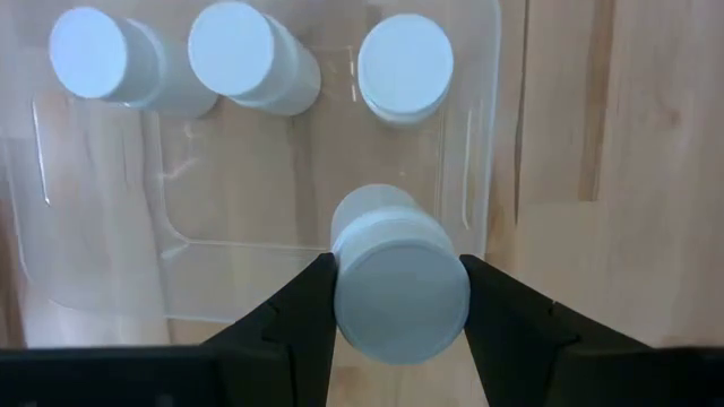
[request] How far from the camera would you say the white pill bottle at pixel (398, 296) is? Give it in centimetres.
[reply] 8.8
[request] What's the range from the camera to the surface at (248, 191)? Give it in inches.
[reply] 9.1
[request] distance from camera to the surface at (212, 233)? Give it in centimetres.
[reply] 23.8
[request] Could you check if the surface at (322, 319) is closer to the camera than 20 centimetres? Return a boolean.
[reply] True
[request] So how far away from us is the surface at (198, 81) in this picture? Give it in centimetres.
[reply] 19.3
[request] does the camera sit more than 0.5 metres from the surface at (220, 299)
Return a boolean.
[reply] False
